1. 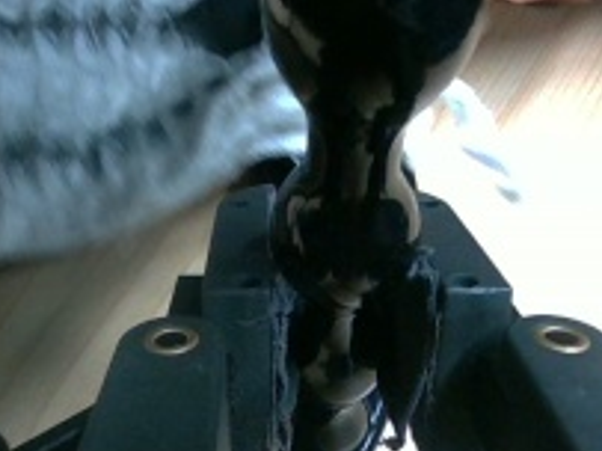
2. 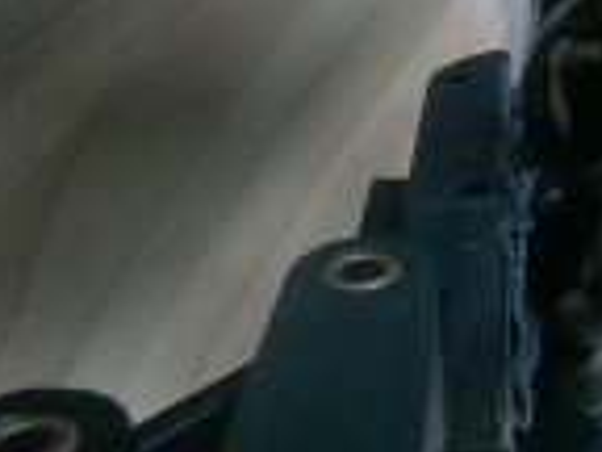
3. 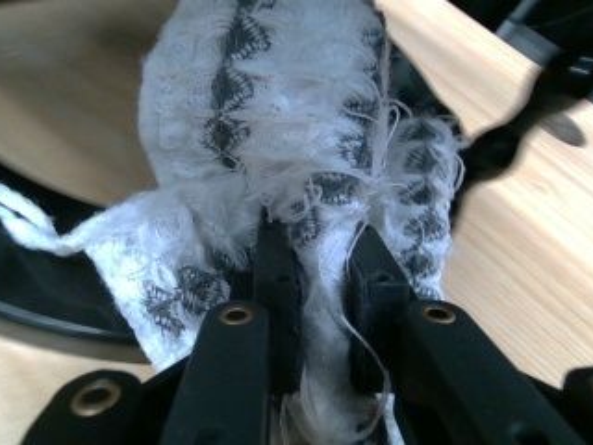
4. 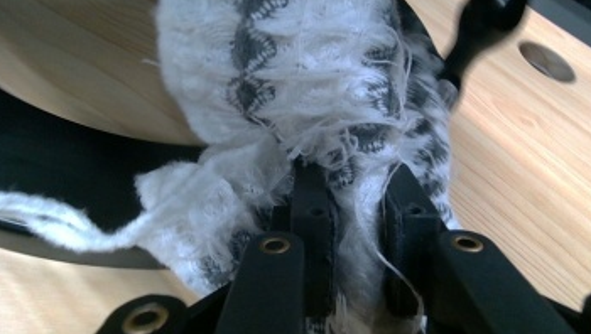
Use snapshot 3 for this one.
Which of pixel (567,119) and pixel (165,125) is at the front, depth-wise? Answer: Looks like pixel (165,125).
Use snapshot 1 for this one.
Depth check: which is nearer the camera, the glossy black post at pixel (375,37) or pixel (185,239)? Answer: The glossy black post at pixel (375,37).
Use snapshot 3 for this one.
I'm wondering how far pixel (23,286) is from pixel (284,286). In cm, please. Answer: roughly 5.9 cm
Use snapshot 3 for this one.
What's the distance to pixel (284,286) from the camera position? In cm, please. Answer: It's roughly 7.7 cm from the lens.
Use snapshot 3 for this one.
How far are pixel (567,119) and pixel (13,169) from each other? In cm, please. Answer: Roughly 35.4 cm in a straight line.
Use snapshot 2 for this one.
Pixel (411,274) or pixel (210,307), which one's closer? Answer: That's pixel (411,274).
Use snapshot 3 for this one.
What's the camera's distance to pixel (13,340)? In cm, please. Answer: About 9.7 cm from the camera.
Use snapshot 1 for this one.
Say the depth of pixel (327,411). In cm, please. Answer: Somewhere near 9.7 cm.
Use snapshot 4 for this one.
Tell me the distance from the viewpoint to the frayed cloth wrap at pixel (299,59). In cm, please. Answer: The camera is 9.7 cm from the frayed cloth wrap at pixel (299,59).
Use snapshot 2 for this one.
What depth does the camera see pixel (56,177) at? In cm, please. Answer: About 16.8 cm.
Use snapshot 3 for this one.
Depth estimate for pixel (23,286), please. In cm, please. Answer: 8.6 cm, roughly.
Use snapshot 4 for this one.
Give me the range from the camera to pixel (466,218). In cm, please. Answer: Its depth is about 15.4 cm.
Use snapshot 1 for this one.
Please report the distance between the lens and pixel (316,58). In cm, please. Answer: That's 6.8 cm.
